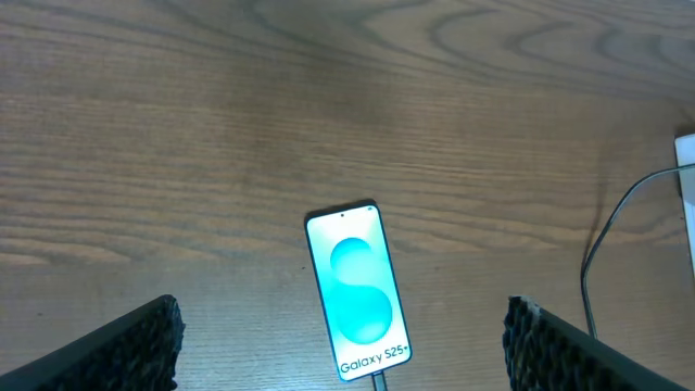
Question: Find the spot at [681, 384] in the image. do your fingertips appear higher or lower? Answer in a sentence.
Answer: In the image, the fingertips appear higher than the spot at [681, 384].

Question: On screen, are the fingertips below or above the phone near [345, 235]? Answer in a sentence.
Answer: In the 2D image, the fingertips are below the phone near [345, 235].

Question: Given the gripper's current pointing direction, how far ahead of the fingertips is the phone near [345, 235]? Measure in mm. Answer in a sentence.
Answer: Moving straight along its axis, the tool tip reaches the level of the phone near [345, 235] after 217 mm.

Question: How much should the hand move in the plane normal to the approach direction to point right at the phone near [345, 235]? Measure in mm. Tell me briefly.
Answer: You'd move 4 mm to the left and 111 mm down.

